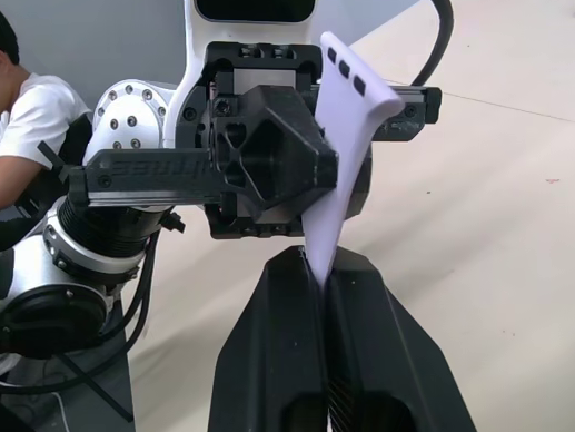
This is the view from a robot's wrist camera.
Measured from the camera, the closer of the spot at pixel (23, 278) and the spot at pixel (209, 187) is the spot at pixel (209, 187).
The depth gap between the spot at pixel (331, 131) and the farther spot at pixel (165, 360) is 257 mm.
The z-distance from the camera to the spot at pixel (315, 284) is 76 mm.
The distance from the spot at pixel (23, 278) to the spot at pixel (165, 360) is 123 mm.
A straight line from the spot at pixel (331, 131) to the spot at pixel (199, 61) would be 99 mm long.
The real-world distance between the spot at pixel (348, 86) and the spot at pixel (209, 187) is approximately 82 mm.
The depth of the spot at pixel (348, 86) is 71 mm.
The spot at pixel (199, 61) appears at a camera distance of 157 mm.
